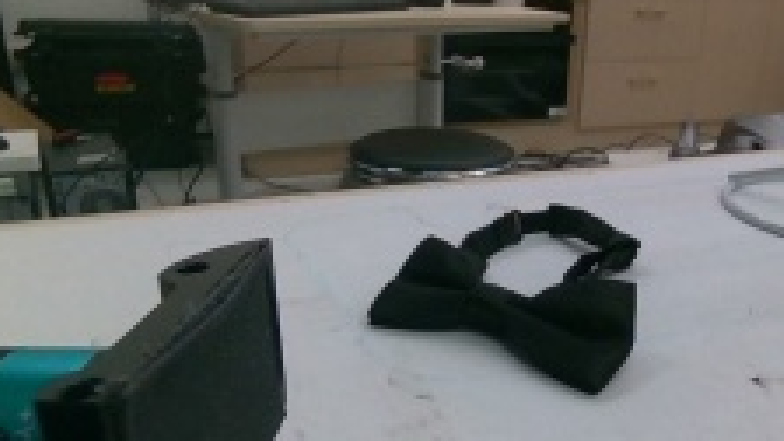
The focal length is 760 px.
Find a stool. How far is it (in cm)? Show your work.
Pixel: (400, 155)
Opposite edges: (351, 158), (508, 148)
Size in the image = sqrt((508 - 351)^2 + (158 - 148)^2) = 157 px
Physical size: about 29.5 cm
Depth = focal length * physical size / size in the image = 760 * 29.5 / 157 = 142.8 cm
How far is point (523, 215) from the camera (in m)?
0.377
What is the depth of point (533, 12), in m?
1.765
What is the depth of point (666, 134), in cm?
325.8
